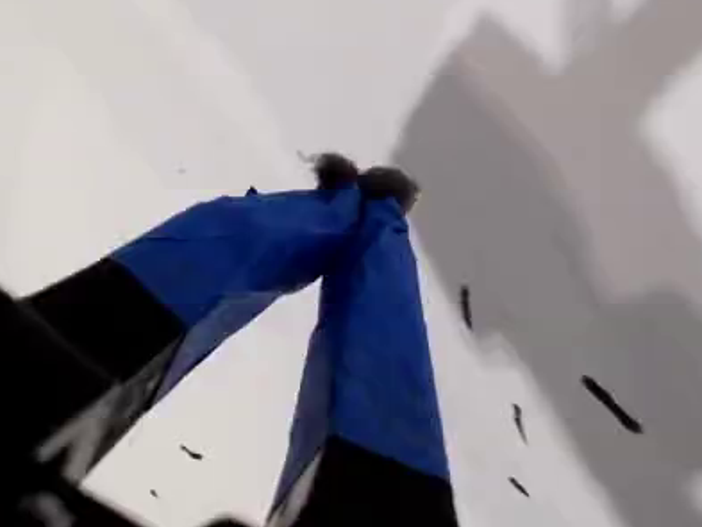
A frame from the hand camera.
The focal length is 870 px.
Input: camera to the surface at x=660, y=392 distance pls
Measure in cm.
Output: Approx. 19.9cm
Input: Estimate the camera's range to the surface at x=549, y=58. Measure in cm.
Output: Approx. 19.9cm
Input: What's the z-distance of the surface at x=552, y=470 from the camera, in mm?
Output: Approx. 220mm
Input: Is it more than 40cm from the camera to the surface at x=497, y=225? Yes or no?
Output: No
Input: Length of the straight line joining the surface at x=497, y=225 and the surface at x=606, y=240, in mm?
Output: Approx. 27mm
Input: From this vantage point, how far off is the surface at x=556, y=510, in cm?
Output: Approx. 22.2cm
